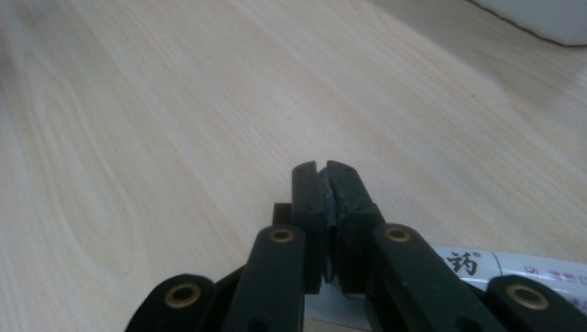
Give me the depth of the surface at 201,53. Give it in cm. 17.8 cm.
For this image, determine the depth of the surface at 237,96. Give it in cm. 16.2 cm.
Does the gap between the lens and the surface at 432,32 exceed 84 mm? Yes.
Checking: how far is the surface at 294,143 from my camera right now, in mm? 147 mm.
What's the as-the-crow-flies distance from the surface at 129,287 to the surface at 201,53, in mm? 130 mm.
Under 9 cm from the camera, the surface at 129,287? No.
